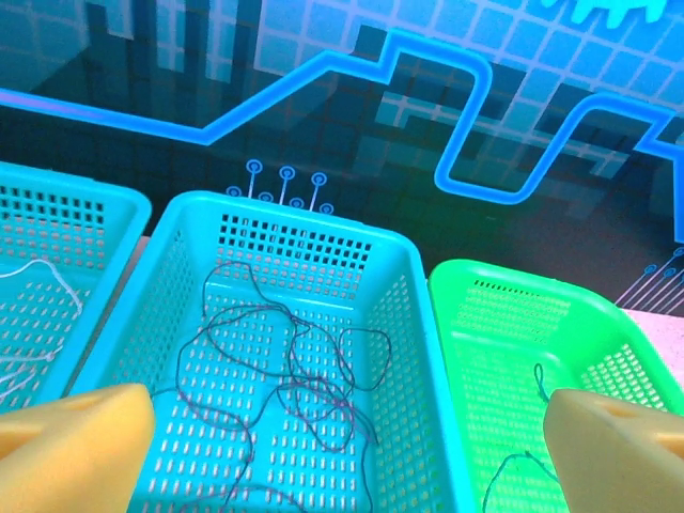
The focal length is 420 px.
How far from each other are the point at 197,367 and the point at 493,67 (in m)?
0.411

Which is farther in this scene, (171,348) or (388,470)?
(171,348)

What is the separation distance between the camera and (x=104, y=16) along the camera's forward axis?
1.162 ft

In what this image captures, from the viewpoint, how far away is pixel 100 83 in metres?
0.392

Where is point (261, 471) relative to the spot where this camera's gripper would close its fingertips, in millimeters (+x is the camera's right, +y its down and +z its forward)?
(-68, 146, 251)

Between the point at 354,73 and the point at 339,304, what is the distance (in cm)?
25.5

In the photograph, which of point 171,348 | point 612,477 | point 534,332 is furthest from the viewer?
point 534,332

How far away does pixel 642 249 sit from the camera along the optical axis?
58.8 cm

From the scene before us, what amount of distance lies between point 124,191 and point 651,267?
711 millimetres

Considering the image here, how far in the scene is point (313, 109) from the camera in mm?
424

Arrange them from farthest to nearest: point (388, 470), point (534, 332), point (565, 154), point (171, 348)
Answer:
point (534, 332)
point (565, 154)
point (171, 348)
point (388, 470)

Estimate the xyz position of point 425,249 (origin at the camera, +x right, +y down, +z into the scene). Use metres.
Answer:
(0.114, -0.009, 0.564)

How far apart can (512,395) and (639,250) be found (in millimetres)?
308

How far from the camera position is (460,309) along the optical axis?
50.2cm

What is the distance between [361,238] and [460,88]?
18.5 cm

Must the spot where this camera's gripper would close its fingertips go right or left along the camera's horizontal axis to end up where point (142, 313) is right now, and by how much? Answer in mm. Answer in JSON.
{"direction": "left", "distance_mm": 159}

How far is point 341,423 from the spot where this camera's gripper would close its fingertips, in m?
0.326

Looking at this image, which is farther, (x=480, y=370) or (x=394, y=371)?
(x=480, y=370)

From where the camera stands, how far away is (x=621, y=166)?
49.3 cm

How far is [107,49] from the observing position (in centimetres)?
37.1

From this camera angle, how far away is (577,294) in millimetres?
495

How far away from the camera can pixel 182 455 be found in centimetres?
33.6

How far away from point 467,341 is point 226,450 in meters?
0.310

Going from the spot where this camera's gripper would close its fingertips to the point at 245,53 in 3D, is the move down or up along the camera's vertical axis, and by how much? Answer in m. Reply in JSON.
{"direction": "up", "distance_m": 0.221}

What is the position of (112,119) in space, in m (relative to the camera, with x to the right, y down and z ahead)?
(-0.231, -0.138, 0.415)

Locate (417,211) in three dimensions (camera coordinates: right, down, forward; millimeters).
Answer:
(94, -56, 519)
